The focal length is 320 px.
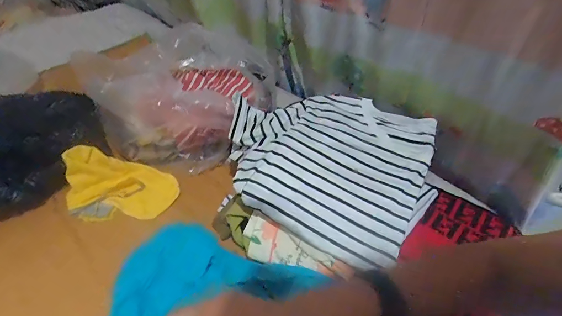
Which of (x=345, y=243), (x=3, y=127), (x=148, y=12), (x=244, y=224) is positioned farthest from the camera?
(x=148, y=12)

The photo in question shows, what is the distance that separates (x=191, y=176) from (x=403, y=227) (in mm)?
376

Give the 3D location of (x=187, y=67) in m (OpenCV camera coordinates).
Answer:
(-0.202, -0.196, 0.693)

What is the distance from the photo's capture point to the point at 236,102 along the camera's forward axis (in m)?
0.541

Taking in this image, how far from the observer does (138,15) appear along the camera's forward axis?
1.183 metres

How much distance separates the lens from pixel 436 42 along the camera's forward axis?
51.3 centimetres

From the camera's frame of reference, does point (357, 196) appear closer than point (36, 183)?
Yes

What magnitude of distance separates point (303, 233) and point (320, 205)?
0.048 metres

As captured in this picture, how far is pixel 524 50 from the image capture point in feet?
1.391

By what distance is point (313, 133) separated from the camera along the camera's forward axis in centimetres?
52.6

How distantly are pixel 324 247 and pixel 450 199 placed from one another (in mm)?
288

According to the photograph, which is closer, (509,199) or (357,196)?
(357,196)

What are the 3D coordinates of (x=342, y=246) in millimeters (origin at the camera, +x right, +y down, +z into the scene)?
(83, 120, 437)

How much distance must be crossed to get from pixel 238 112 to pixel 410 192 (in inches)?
11.86

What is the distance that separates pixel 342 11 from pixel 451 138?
12.05 inches

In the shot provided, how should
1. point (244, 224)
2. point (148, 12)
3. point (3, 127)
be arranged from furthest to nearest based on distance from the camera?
point (148, 12) > point (3, 127) > point (244, 224)

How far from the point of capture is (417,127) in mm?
549

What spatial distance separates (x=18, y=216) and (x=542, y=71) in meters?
0.812

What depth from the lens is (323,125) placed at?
545 mm

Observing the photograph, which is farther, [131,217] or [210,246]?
[131,217]

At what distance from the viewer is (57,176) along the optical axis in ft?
1.803

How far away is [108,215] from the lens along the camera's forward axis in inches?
21.41

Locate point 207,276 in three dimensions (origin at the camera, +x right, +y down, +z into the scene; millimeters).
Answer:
(-102, 163, 443)
